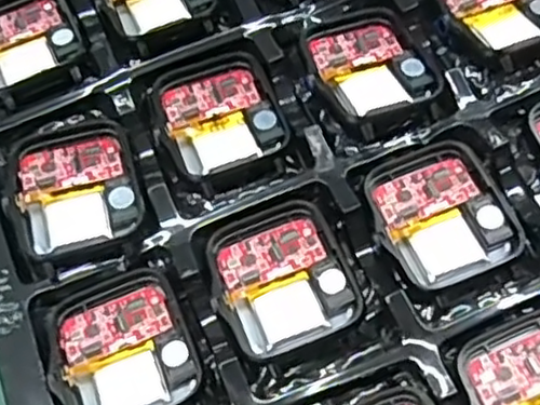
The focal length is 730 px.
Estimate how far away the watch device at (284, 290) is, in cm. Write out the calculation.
Endpoints: (253, 215), (309, 343)
Physical size ≈ 4.0 cm
Apparent size = √((309 - 253)² + (343 - 215)²) = 140 px
Distance = focal length · physical size / apparent size = 730 · 4.0 / 140 = 20.9 cm
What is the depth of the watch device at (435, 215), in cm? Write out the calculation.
Endpoints: (407, 154), (470, 278)
Physical size ≈ 4.1 cm
Apparent size = √((470 - 407)² + (278 - 154)²) = 139 px
Distance = focal length · physical size / apparent size = 730 · 4.1 / 139 = 21.5 cm
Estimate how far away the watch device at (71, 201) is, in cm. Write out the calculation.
Endpoints: (15, 205), (136, 171)
Physical size ≈ 3.8 cm
Apparent size = √((136 - 15)² + (205 - 171)²) = 126 px
Distance = focal length · physical size / apparent size = 730 · 3.8 / 126 = 22.0 cm
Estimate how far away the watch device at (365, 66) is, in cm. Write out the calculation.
Endpoints: (365, 10), (410, 119)
Physical size ≈ 3.8 cm
Apparent size = √((410 - 365)² + (119 - 10)²) = 118 px
Distance = focal length · physical size / apparent size = 730 · 3.8 / 118 = 23.5 cm
